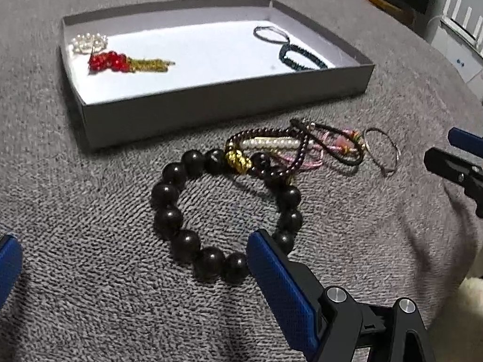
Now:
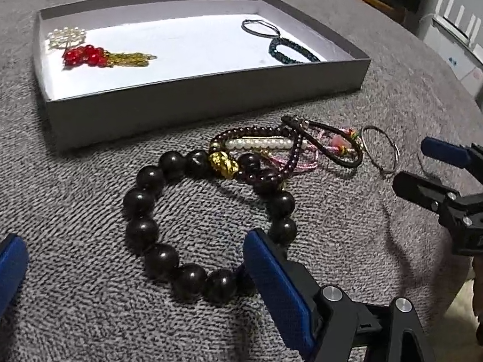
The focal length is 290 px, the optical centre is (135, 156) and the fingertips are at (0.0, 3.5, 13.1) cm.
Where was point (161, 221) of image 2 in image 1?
[185, 210]
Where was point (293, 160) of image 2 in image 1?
[299, 158]
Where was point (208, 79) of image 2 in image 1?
[223, 85]
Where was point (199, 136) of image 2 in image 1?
[216, 136]
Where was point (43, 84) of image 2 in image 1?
[74, 88]
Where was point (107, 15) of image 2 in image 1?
[127, 22]
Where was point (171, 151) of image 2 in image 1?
[192, 149]
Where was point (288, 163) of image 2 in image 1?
[295, 161]
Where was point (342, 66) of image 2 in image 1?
[347, 71]
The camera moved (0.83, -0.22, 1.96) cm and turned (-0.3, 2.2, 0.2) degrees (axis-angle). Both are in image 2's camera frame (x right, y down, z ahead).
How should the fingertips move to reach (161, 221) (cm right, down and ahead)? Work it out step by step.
Same point in image 1: (185, 210)
Lens distortion: small
Without the rotation = (185, 210) rotated by (0.3, -2.2, -0.2) degrees = (174, 208)
Disparity in x = 174 - 161 = 13 px
Pixels from centre = 174 - 135 = 39 px
Depth = (focal length × move right - pixels from centre × move ahead) / disparity = (290 × 0.83 - 39 × 1.96) / 13 = (240.7 - 76.44) / 13 = 164.26 / 13 = 12.6 cm
Right of the camera = (x - centre x) × depth / focal length = (161 - 135) × 12.6 / 290 = 1.1 cm
Down from the camera = (y - centre y) × depth / focal length = (221 - 156) × 12.6 / 290 = 2.8 cm
Offset = (right, down, depth) - fingertips = (1.1, 2.8, 12.6) - (0.0, 3.5, 13.1) = (1.1, -0.7, -0.5) cm
Between the fingers? yes
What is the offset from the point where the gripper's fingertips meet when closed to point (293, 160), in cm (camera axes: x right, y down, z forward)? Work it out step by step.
Same point in image 1: (299, 158)
Lens distortion: too large to triangulate
Estimated depth ≈ 14.7 cm
Right of the camera ≈ 8.9 cm
Down from the camera ≈ 0.2 cm
Offset = (right, down, depth) - fingertips = (8.9, 0.2, 14.7) - (0.0, 3.5, 13.1) = (8.9, -3.3, 1.6) cm
Between the fingers? no
